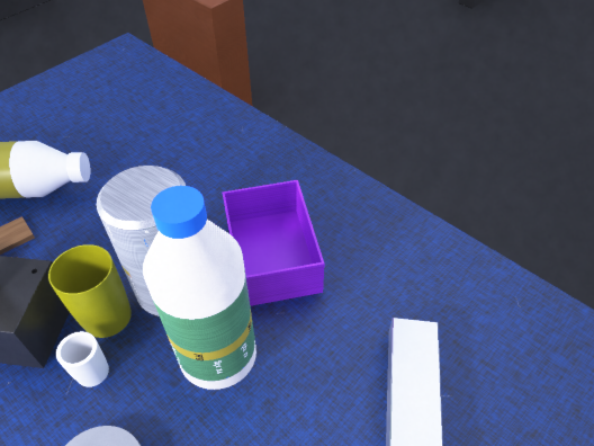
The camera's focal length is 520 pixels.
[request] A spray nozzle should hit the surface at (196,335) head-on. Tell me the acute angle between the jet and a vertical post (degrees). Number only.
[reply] 90
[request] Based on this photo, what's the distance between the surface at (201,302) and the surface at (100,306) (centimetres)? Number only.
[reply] 13
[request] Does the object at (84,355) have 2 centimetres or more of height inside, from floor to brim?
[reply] Yes.
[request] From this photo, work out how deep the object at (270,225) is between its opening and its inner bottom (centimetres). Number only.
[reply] 4
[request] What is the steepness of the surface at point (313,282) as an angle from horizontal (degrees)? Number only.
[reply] 90
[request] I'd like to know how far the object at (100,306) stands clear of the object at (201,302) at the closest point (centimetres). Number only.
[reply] 5
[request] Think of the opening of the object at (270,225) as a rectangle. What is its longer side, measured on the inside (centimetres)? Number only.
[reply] 10
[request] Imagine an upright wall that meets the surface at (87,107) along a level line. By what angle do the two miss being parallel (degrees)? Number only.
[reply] 90
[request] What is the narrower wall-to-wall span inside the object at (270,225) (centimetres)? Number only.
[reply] 7
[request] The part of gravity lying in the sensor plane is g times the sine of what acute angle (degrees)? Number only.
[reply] 42
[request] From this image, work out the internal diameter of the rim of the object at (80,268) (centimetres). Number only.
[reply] 5
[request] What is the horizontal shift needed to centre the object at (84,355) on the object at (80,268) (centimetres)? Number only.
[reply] 5
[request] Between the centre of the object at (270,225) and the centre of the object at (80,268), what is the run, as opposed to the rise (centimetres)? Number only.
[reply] 16
